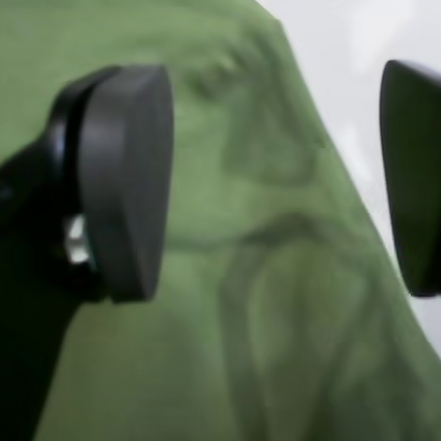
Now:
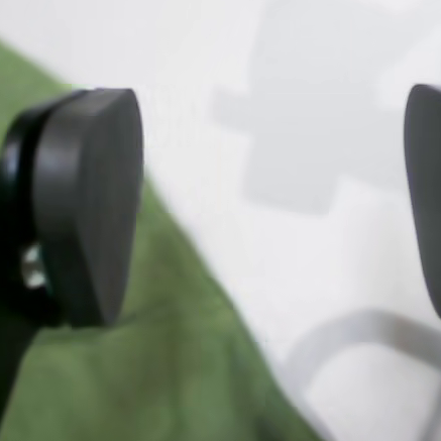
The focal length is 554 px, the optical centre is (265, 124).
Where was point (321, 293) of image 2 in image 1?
hidden
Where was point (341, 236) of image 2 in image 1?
out of view
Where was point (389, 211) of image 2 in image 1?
out of view
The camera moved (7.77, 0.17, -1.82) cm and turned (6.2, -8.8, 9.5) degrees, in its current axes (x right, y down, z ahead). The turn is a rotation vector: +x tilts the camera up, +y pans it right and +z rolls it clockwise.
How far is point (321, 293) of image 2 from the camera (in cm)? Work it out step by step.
Match in image 1: hidden, so can't triangulate
Estimated depth ≈ 19.9 cm
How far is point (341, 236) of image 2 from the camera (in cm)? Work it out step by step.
Match in image 1: out of view, so can't triangulate
Estimated depth ≈ 19.7 cm
